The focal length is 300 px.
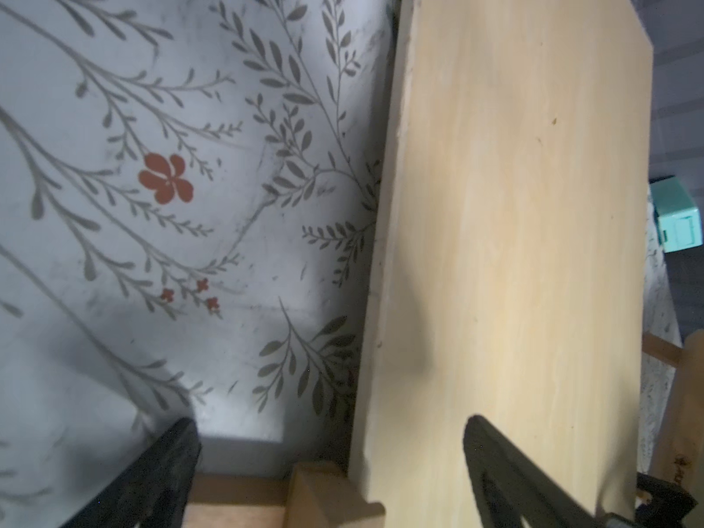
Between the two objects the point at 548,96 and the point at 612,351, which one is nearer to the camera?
the point at 548,96

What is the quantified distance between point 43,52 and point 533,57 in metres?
0.203

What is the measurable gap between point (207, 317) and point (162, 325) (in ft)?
0.043

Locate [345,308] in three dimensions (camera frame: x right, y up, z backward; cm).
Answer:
(-0.3, -1.8, -12.7)

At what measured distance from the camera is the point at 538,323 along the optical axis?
16.4 centimetres

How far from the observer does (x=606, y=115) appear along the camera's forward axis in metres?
0.219

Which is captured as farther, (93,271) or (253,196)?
(253,196)

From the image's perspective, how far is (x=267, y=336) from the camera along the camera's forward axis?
0.351ft

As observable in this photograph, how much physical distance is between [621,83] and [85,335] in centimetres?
34.6

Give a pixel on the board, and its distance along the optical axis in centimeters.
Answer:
(501, 229), 14.5 centimeters

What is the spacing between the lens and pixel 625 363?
0.237 m

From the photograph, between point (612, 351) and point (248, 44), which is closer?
point (248, 44)

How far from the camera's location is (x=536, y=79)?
6.50 inches

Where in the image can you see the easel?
(319, 498)

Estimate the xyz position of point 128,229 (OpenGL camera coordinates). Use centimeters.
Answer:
(-6.4, 0.9, -8.0)

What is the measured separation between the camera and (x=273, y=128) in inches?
4.02

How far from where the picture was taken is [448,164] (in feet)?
0.406

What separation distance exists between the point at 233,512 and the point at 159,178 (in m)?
0.100

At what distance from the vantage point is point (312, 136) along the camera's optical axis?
111 mm

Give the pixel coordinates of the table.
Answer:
[89,229]
